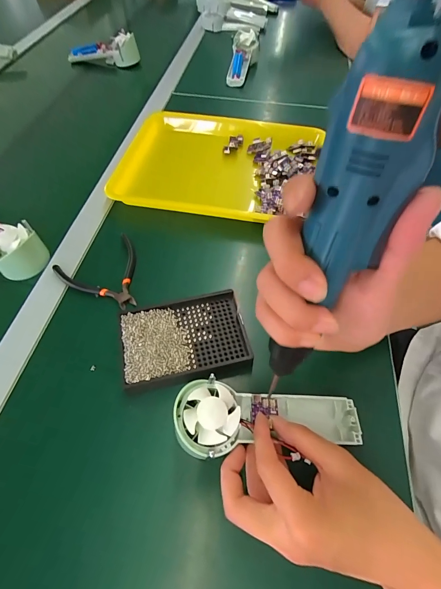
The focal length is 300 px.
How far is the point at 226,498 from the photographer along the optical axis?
22.9 centimetres

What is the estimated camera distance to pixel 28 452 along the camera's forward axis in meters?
0.420

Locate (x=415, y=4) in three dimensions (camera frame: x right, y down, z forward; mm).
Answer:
(65, -97, 99)

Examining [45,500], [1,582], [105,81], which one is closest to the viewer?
[1,582]

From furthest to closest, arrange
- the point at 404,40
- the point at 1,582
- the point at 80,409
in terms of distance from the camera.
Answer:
1. the point at 80,409
2. the point at 1,582
3. the point at 404,40

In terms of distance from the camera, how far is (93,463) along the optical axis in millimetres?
447

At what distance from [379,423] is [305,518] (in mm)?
159

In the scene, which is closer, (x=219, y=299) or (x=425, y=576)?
(x=425, y=576)

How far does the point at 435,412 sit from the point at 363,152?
0.368 m

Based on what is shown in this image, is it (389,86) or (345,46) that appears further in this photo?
(345,46)

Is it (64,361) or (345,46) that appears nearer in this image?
(64,361)

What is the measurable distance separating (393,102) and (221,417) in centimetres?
23.5

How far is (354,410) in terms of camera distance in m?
0.291

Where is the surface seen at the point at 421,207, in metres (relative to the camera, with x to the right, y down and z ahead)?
(0.093, -0.040, 0.136)

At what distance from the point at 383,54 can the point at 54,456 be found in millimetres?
551

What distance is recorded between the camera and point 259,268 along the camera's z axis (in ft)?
1.296

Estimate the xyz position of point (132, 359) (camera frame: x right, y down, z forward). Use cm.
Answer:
(-9.1, 6.7, 30.4)

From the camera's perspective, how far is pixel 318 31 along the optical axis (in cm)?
77.2

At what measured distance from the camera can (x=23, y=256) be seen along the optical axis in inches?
14.65

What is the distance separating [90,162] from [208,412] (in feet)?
3.144

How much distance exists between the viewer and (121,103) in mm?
823

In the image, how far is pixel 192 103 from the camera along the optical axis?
651 millimetres

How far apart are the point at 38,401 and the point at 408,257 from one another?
527 millimetres
